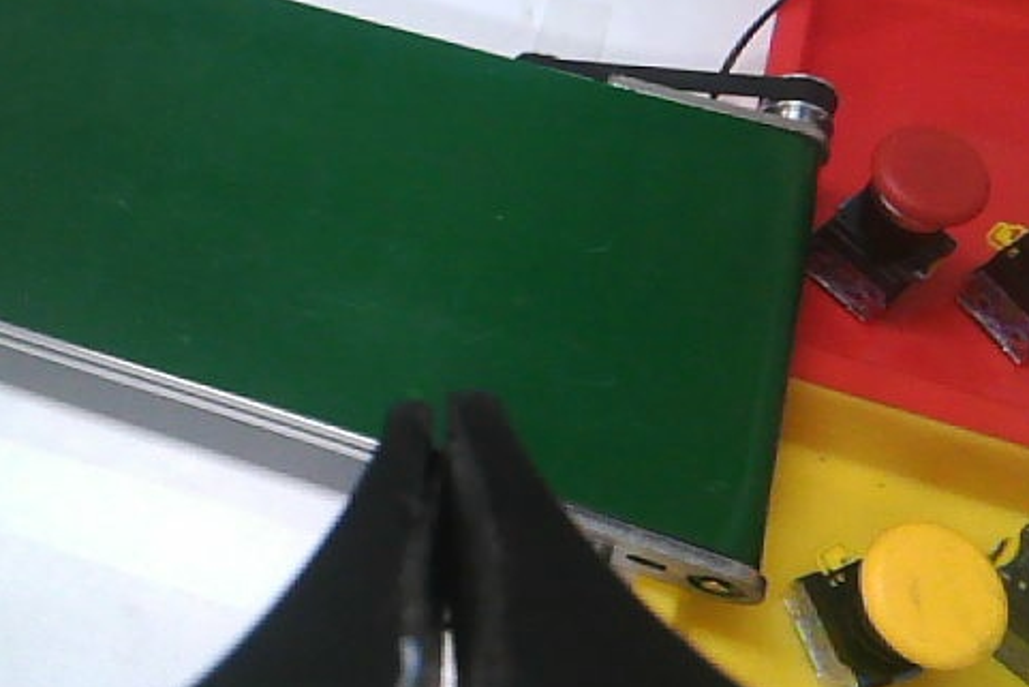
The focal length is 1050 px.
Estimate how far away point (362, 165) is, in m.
0.354
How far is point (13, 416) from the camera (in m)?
0.379
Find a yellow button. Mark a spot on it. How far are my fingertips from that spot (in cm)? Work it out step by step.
Where the fingertips would meet: at (460, 485), depth ≈ 11.7 cm
Yellow button: at (933, 593), depth ≈ 28.0 cm
Forward = object depth - fingertip depth = 28.0 - 11.7 = 16.3 cm
Right of the fingertips ≈ 12.9 cm
Down from the fingertips ≈ 7.3 cm
Distance = sqrt(forward^2 + right^2 + down^2) = sqrt(16.3^2 + 12.9^2 + 7.3^2) = 22.0 cm
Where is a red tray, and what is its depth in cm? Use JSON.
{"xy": [965, 16], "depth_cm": 47.9}
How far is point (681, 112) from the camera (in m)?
0.366
